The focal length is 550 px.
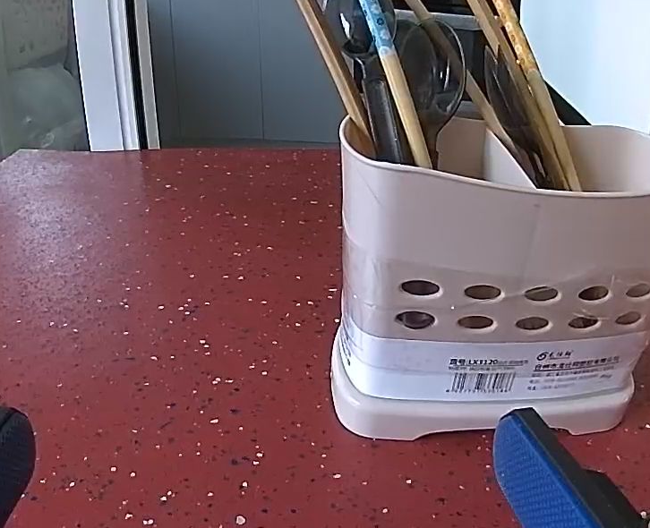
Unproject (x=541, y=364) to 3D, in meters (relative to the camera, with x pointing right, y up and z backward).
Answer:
(0.095, -0.044, -0.226)

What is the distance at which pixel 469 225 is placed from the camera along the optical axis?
18.8cm

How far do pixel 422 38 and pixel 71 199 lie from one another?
0.37m

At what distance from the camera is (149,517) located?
0.670ft

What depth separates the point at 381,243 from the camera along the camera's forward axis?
0.648ft

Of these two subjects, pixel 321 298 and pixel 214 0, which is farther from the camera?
pixel 214 0

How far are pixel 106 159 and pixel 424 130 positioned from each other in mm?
443

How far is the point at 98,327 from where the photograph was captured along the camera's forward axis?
1.028 ft

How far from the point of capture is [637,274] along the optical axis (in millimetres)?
201

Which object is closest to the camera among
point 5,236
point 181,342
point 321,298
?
point 181,342

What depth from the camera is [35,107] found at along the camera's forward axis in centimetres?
68.4

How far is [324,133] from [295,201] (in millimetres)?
1611

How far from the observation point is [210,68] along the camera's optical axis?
194.0cm

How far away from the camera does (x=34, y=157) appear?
583 mm

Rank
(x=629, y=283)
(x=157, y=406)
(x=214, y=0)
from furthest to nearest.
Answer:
(x=214, y=0) > (x=157, y=406) > (x=629, y=283)

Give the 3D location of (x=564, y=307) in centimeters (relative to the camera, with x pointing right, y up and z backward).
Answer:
(9.7, -1.8, -20.8)

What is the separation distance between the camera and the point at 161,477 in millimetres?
223

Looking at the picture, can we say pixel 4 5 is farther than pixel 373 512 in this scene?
Yes

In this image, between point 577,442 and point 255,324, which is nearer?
point 577,442

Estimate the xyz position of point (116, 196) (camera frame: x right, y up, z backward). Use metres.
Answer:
(-0.192, 0.063, -0.483)

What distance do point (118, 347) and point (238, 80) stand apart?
182.0cm

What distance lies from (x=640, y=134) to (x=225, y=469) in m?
0.25

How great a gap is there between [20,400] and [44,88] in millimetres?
552
